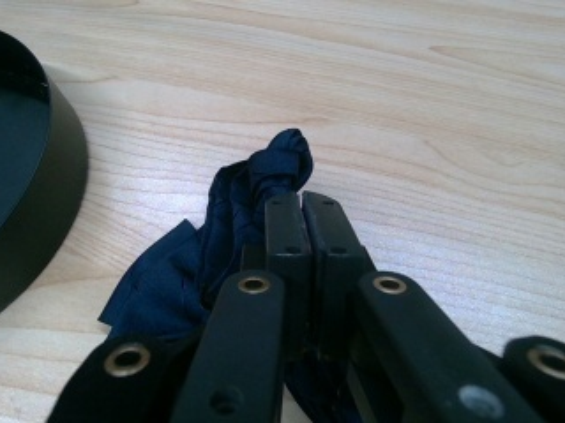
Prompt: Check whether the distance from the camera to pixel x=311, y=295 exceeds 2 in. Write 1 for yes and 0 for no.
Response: 1

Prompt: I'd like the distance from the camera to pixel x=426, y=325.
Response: ~2.4 in.

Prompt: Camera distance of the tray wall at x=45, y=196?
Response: ~5.4 in.

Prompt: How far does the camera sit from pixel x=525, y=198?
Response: ~6.2 in.

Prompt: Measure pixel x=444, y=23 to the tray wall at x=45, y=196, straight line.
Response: ~8.3 in.

